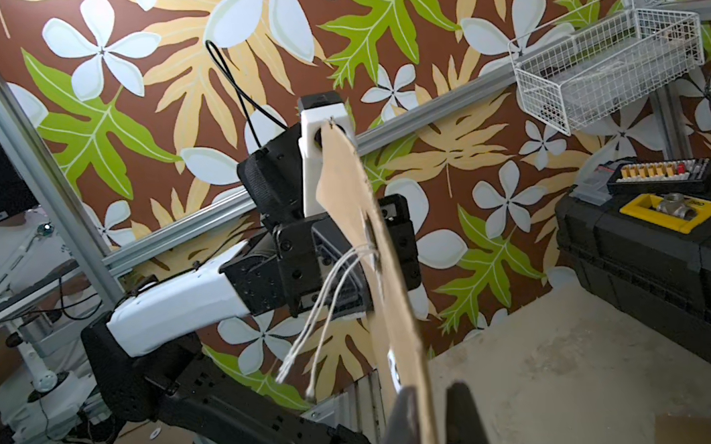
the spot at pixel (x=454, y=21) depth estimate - 727 millimetres
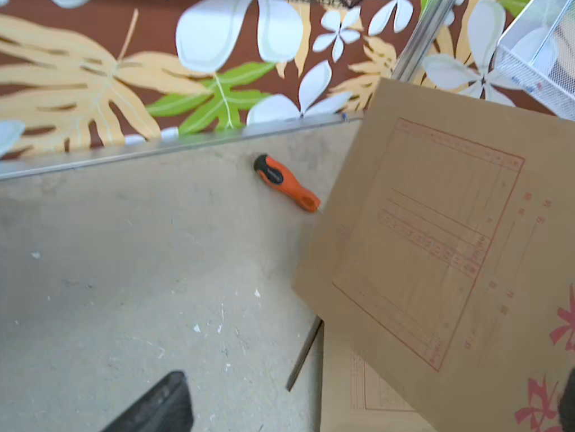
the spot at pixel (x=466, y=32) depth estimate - 634 millimetres
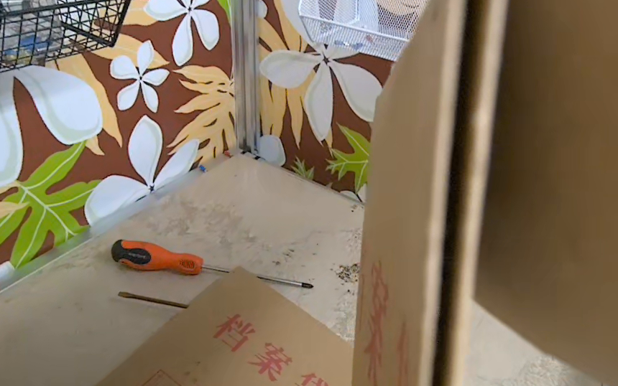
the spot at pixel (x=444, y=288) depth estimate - 62 millimetres
